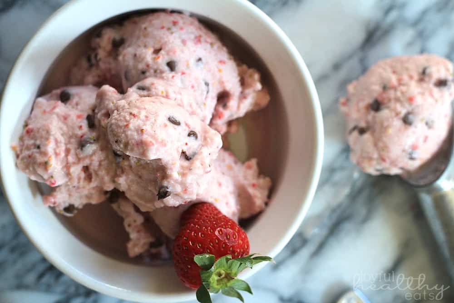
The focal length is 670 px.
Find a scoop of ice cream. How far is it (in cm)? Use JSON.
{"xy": [174, 63], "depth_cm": 27.9}
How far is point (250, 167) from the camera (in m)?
0.32
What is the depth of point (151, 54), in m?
0.28
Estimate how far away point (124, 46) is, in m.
0.29
